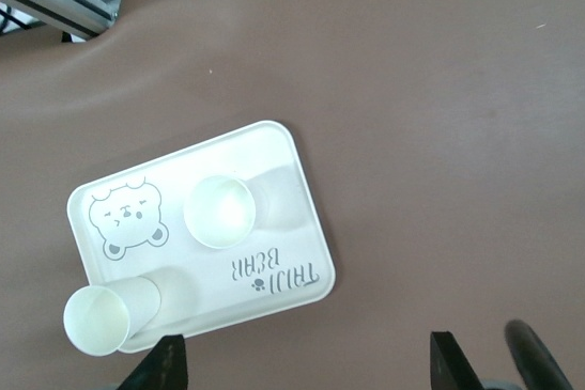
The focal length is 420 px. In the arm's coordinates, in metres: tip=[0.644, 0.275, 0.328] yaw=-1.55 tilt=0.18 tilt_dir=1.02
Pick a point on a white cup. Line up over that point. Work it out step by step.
White cup: pixel (105, 314)
Going straight down, the gripper lands at: (366, 235)
Error right in the image ≈ -0.273 m
Error up in the image ≈ -0.077 m
Image right, in the arm's axes = (cos(yaw), sin(yaw)) = (cos(-1.55), sin(-1.55)) = (0.021, -1.000)
Image up, in the arm's axes = (-sin(yaw), cos(yaw)) = (1.000, 0.021)
Move = error right · image right + error up · image up = -0.273 · (0.021, -1.000) + (-0.077) · (1.000, 0.021) = (-0.083, 0.271) m
Target = tip + move = (0.644, 0.275) + (-0.083, 0.271) = (0.561, 0.546) m
Length of the move = √((-0.083)² + 0.271²) = 0.283 m
Lined up before moving (within 0.02 m)? 0.283 ≥ 0.02, so no
